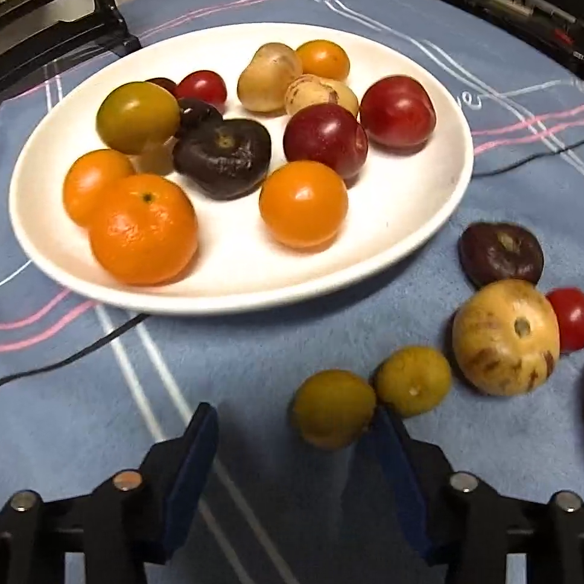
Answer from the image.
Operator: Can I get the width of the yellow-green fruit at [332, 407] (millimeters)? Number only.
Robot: 26
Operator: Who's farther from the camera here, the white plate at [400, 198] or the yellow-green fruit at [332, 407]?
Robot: white plate
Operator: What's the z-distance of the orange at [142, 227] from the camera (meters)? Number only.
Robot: 0.121
